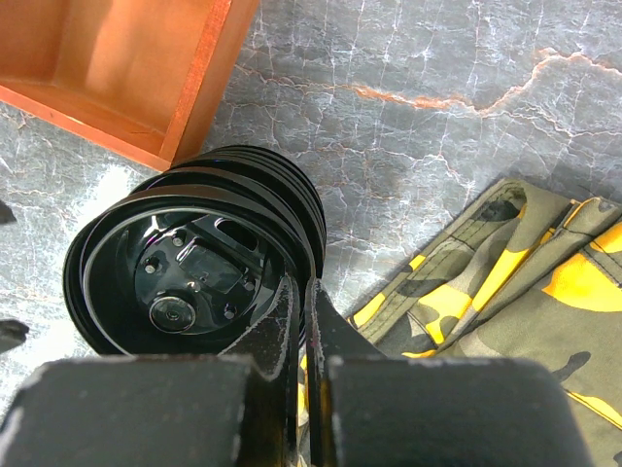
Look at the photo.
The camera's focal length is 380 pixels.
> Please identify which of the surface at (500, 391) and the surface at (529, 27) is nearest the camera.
The surface at (500, 391)
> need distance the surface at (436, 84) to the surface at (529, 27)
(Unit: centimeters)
5.4cm
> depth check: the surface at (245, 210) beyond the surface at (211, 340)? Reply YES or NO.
NO
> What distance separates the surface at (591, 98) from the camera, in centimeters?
21.1cm
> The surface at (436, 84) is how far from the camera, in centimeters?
20.9cm
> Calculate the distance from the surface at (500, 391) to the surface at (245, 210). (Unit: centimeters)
11.0cm
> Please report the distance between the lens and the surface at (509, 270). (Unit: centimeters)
21.7cm
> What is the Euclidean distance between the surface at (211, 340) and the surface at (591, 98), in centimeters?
24.0cm
